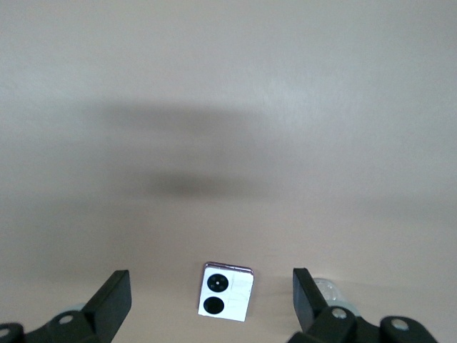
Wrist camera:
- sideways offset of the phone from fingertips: Right 0.008m
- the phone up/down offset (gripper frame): Down 0.151m
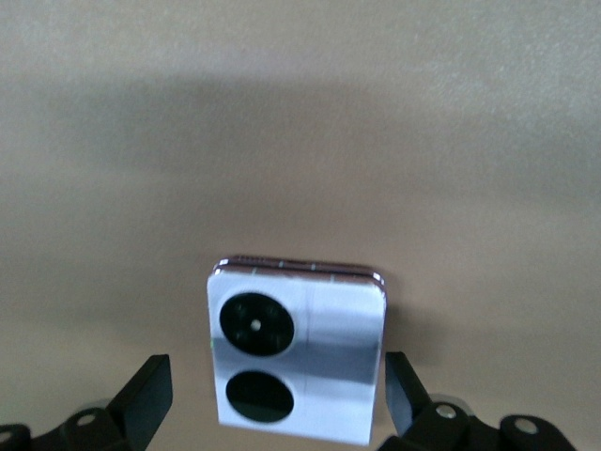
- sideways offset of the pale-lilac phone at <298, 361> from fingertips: Right 0.009m
